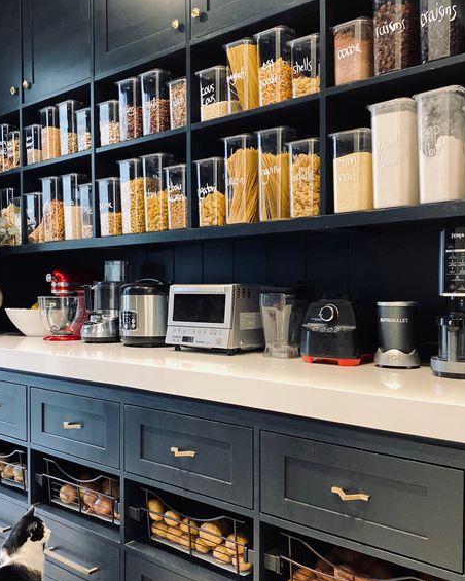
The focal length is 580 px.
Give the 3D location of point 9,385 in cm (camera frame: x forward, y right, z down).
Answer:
(209, -82, 35)

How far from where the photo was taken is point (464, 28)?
1466 mm

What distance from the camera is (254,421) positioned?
139 centimetres

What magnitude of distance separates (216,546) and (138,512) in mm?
285

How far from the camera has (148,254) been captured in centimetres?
255

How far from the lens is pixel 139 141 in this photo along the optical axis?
6.96ft

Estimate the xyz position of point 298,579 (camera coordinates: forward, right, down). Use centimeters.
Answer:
(137, 16, 70)

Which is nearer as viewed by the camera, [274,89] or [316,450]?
[316,450]

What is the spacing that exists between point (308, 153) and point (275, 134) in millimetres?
150

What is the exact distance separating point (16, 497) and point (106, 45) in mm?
1736

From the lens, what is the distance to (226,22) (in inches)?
73.0

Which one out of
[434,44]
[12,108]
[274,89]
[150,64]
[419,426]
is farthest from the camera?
[12,108]

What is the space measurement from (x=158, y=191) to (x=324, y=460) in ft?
4.04

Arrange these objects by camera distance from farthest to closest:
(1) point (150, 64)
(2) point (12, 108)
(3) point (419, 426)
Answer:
1. (2) point (12, 108)
2. (1) point (150, 64)
3. (3) point (419, 426)

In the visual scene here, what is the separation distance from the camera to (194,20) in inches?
76.3

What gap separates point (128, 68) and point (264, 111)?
67 centimetres

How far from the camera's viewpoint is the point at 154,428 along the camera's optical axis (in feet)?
5.30

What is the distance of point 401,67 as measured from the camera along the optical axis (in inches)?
60.5

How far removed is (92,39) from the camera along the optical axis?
2293 mm

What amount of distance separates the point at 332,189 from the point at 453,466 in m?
0.87

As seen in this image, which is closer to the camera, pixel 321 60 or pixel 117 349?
pixel 321 60

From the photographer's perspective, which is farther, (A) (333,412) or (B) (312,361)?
(B) (312,361)

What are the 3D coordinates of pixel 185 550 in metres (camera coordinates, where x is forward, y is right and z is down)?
(1.61, -0.13, 0.74)
